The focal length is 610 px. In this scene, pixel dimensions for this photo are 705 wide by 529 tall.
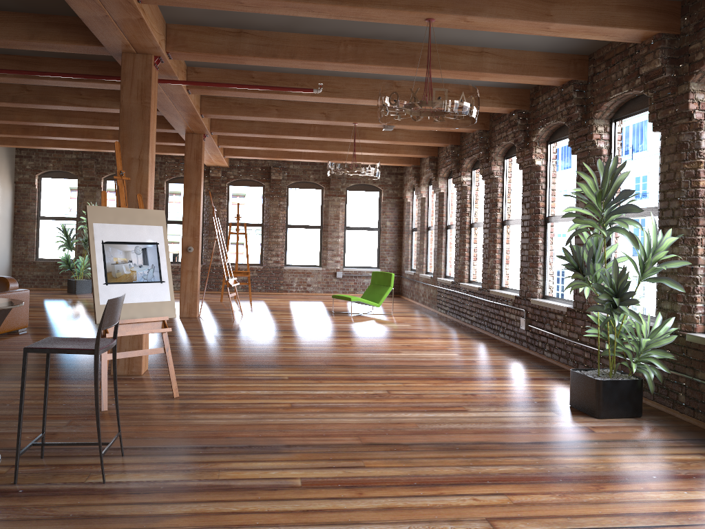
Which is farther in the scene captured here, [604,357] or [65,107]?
[65,107]

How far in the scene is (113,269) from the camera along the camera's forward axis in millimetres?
4902

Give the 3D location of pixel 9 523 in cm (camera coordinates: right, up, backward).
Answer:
(-156, -131, -278)

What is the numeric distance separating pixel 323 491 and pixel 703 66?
13.8 feet

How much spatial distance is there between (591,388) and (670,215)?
1602 millimetres

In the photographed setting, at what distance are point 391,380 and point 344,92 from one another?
3.62 m

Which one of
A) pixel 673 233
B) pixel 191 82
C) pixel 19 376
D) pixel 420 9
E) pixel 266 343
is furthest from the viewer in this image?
pixel 266 343

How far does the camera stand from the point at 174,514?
9.60 feet

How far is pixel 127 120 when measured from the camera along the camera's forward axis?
583 centimetres

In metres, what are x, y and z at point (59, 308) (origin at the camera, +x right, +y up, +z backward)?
(-5.26, -1.29, -10.95)

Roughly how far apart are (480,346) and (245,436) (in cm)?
467

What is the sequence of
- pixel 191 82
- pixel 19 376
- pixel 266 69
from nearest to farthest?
pixel 19 376 < pixel 191 82 < pixel 266 69

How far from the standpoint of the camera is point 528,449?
13.2 ft

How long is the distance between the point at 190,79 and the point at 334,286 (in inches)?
345

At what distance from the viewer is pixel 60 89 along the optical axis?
28.0 ft

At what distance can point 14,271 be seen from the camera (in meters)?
14.4

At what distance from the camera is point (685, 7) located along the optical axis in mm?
4952

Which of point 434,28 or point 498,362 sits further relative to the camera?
point 498,362

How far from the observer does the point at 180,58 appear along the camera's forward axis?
611 cm

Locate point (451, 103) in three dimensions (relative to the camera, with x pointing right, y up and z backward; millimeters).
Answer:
(731, 974, -4482)

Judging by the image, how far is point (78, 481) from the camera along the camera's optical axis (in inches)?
129

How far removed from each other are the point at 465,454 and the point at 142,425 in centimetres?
224
